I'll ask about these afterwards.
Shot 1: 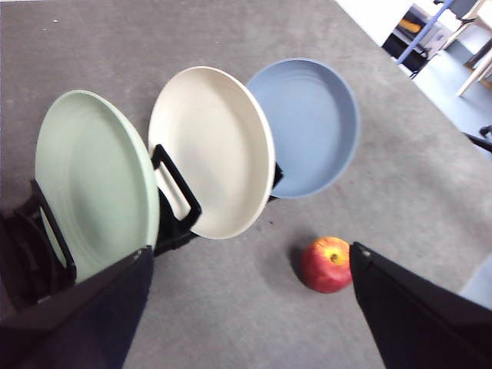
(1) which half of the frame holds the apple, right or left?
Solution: right
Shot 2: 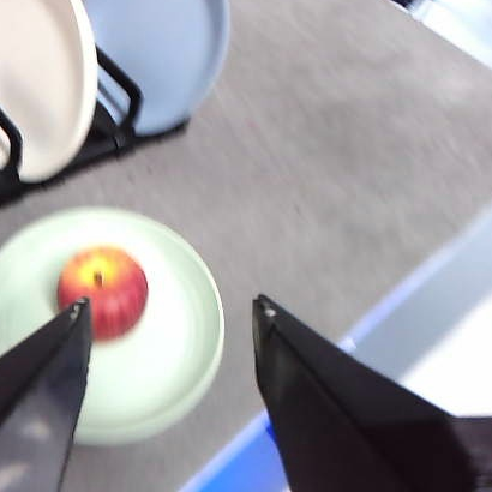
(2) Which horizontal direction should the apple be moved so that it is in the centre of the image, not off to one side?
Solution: right
